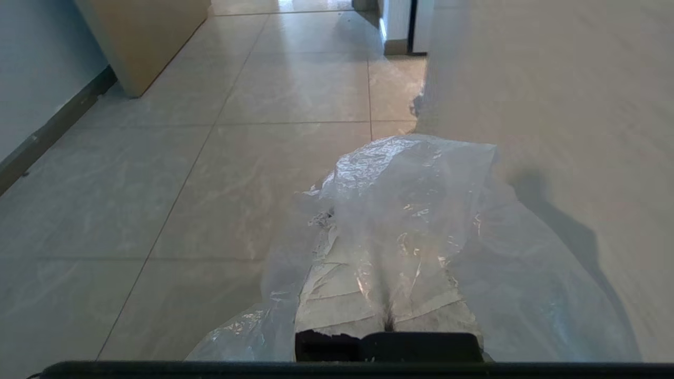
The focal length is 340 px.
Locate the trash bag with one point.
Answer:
(416, 195)

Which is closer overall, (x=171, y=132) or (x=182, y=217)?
(x=182, y=217)

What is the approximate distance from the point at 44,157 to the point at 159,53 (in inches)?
28.00

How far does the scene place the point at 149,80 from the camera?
5.089 feet

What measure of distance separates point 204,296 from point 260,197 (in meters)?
0.333

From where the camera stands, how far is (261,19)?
2103mm

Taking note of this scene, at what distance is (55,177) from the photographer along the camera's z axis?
1149 millimetres

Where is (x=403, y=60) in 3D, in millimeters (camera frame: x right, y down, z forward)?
(316, -626, 1625)

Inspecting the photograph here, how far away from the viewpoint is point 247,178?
1.101 m

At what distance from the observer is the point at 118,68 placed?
138.9 cm

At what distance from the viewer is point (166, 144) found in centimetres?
125.1

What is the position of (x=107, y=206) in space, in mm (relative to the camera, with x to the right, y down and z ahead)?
(-713, 46, 1042)

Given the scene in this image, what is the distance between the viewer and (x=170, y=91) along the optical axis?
153.2 centimetres

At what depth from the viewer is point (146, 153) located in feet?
3.988

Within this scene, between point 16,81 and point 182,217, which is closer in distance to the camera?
point 182,217

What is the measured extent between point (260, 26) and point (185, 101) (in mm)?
857

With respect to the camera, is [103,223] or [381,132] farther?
[381,132]

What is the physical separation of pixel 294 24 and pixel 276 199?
1428 mm
